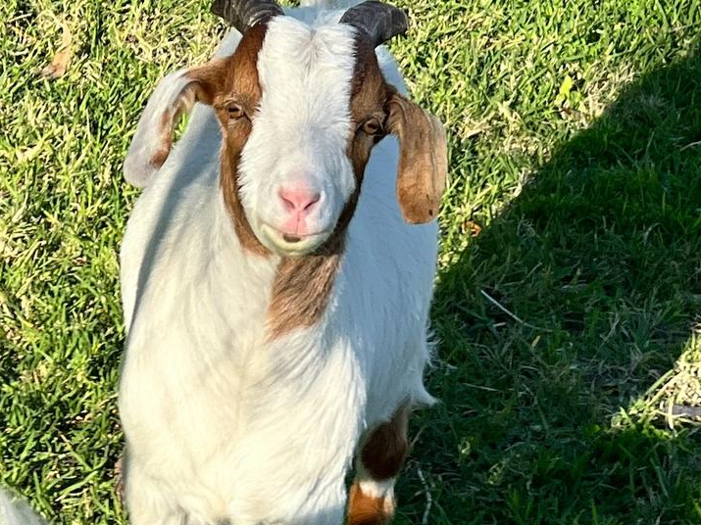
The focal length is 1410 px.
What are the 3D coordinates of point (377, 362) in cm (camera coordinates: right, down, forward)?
(6, 24, 334)

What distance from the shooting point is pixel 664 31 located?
19.0ft

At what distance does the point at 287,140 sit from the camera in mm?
2712

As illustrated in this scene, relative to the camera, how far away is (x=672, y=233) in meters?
5.02

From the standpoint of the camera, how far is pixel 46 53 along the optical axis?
17.4ft

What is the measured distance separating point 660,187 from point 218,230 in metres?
2.55

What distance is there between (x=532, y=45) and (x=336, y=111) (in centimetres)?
308

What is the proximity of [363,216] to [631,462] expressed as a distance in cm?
136

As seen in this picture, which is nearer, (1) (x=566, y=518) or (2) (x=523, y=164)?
(1) (x=566, y=518)

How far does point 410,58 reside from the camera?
5544 millimetres

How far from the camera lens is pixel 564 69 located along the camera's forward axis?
563 cm

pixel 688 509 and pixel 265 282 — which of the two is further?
pixel 688 509

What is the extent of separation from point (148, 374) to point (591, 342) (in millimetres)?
1970

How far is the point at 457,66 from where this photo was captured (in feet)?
18.3

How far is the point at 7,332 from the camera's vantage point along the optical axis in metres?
4.20

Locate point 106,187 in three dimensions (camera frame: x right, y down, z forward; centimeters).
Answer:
(-82, -25, 473)

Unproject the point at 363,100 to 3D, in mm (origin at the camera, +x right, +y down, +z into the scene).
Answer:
(25, -324, 2830)

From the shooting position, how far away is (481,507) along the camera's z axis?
160 inches

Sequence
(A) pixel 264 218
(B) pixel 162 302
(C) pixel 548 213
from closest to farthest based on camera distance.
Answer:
1. (A) pixel 264 218
2. (B) pixel 162 302
3. (C) pixel 548 213

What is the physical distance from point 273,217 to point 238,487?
2.31 feet

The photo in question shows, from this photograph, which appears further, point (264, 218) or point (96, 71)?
point (96, 71)

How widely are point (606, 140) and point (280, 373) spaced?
2.66 m

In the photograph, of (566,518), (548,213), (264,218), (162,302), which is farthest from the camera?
(548,213)
